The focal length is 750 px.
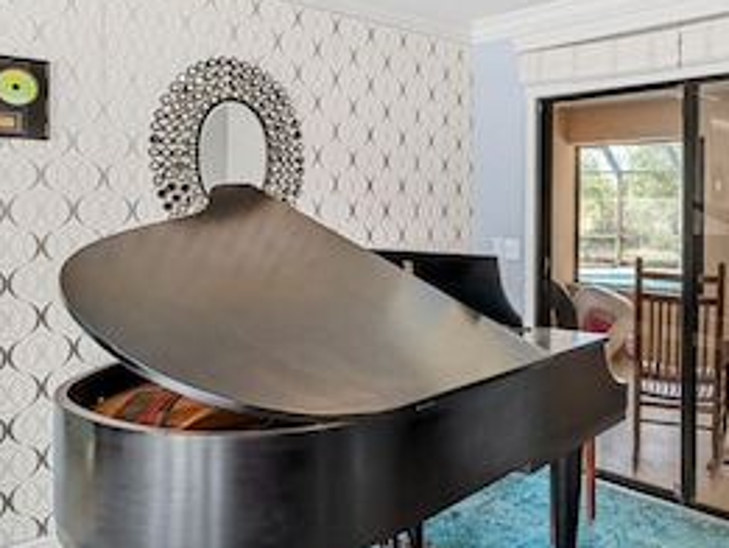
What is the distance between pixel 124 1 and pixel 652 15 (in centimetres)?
230

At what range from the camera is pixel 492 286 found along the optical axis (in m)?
2.92

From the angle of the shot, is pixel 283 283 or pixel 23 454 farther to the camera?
pixel 23 454

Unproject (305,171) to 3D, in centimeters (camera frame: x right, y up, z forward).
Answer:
(-25, 51, 376)

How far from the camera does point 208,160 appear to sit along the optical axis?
349 cm

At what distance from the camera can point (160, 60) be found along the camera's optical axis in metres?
3.34

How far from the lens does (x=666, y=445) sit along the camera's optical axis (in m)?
3.64

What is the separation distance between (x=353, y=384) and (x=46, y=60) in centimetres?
211

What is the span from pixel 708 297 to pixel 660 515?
3.29 ft

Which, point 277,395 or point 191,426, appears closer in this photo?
point 277,395

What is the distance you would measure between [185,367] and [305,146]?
231 cm

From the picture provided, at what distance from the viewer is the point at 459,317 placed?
2057 mm

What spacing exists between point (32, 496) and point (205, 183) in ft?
4.45

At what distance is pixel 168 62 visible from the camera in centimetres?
336

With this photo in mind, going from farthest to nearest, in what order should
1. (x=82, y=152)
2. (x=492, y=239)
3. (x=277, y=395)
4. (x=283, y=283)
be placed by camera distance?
(x=492, y=239) > (x=82, y=152) > (x=283, y=283) > (x=277, y=395)

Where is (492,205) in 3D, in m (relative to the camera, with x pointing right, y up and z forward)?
(0.77, 0.40, 4.29)

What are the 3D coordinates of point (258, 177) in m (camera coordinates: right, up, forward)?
(-0.45, 0.46, 3.61)

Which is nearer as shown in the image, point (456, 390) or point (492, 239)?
point (456, 390)

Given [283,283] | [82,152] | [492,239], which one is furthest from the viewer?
[492,239]

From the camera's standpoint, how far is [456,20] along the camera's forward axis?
13.7 ft

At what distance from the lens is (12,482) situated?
322 centimetres

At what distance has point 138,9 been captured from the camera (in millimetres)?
3277

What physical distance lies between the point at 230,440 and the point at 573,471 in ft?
4.33
